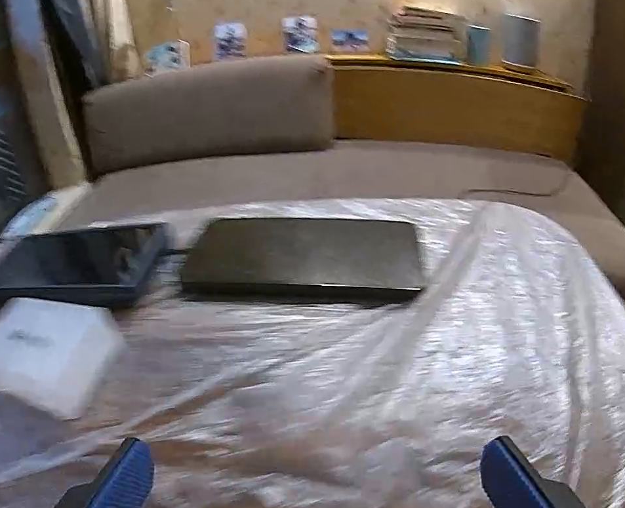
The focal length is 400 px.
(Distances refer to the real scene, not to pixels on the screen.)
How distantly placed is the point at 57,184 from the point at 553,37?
2.047 meters

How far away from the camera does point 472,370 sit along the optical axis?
0.537ft

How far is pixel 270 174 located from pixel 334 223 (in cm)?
99.4

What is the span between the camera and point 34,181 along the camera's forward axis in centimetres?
136.0

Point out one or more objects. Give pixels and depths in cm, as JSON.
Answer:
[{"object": "black flat case", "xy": [307, 263], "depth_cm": 22.3}]

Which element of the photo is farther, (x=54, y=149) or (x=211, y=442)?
(x=54, y=149)

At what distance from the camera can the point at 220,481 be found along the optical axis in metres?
0.128

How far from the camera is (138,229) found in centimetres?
25.5

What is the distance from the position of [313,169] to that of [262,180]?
162 millimetres

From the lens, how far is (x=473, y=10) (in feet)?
4.130

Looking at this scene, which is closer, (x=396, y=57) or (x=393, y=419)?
(x=393, y=419)

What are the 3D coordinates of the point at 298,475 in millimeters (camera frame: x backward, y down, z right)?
(-129, 78, -5)

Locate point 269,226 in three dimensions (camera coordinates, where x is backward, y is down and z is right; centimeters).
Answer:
(-25.7, -1.8, -2.7)

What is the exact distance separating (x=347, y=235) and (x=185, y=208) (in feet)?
3.020

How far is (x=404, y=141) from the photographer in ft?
4.669

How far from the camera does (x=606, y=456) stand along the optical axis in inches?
4.67

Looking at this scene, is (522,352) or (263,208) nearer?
(522,352)

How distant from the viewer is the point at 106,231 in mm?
256
